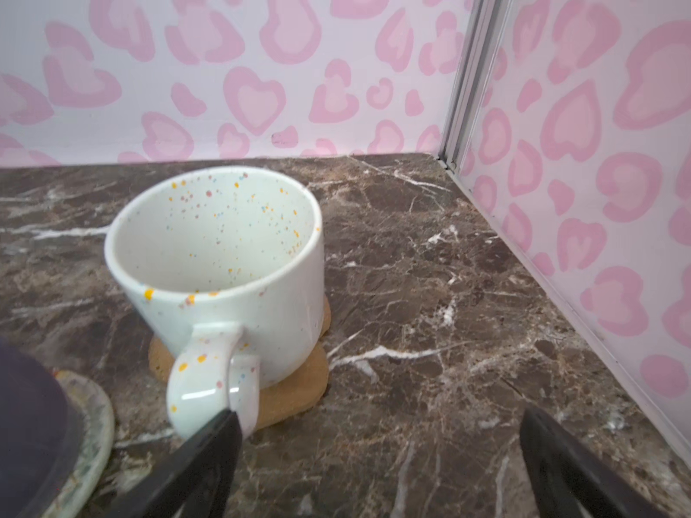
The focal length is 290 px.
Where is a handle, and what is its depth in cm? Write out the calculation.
Location: (215, 374)
Opposite edges: (169, 380), (258, 380)
Apparent size = 258 - 169 = 89 px
Actual size: about 2.8 cm
Depth = focal length * actual size / apparent size = 290 * 2.8 / 89 = 9.1 cm
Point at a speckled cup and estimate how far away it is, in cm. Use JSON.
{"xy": [215, 241], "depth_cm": 15.2}
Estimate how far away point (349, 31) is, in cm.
35.9
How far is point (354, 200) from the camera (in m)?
0.34
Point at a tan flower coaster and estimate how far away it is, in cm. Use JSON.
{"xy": [293, 396], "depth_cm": 17.7}
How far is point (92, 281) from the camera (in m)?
0.23
